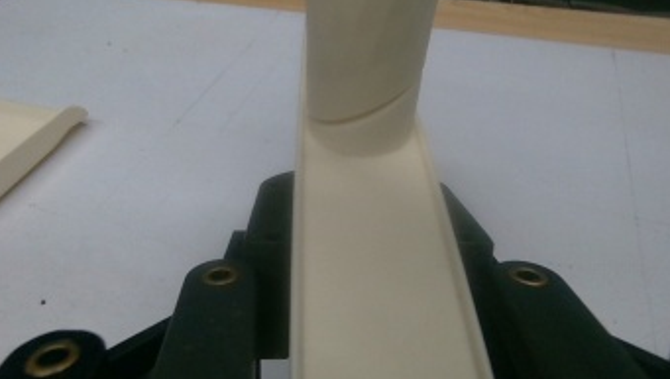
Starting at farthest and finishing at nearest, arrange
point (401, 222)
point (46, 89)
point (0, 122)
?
point (46, 89) > point (0, 122) > point (401, 222)

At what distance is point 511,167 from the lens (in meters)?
0.22

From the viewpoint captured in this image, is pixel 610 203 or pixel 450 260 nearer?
pixel 450 260

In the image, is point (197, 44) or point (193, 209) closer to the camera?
point (193, 209)

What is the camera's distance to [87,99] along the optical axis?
27.2 centimetres

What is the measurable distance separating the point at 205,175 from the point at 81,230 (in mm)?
64

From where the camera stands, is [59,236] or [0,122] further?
[0,122]

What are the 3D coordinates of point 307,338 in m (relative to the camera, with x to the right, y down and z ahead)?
(-0.004, 0.024, 0.067)

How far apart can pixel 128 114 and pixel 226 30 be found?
0.373ft

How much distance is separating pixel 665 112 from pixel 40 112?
1.208 feet

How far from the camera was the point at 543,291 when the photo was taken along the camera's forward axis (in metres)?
0.07

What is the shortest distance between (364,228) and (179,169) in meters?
0.17

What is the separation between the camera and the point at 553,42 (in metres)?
0.30

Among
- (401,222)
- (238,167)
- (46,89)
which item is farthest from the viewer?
(46,89)

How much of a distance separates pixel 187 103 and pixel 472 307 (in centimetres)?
23.6

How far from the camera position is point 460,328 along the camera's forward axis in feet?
0.23

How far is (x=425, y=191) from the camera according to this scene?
0.300 feet

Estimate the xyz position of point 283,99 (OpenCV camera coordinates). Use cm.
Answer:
(-3.2, -5.6, 26.3)

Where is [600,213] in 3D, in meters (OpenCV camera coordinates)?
(0.119, 0.011, 0.196)

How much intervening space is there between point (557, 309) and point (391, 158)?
0.05m

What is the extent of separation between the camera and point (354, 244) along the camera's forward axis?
0.08m

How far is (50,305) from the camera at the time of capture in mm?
170

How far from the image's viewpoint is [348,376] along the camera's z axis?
0.06 metres
